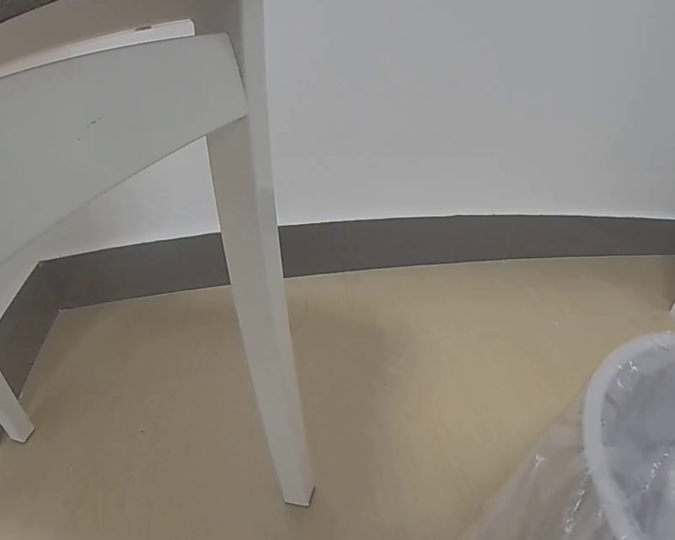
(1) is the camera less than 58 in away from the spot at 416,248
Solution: yes
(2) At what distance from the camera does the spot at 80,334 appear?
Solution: 64.7 cm
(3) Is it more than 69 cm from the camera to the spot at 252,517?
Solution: no
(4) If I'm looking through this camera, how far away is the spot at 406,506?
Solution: 38.0 cm
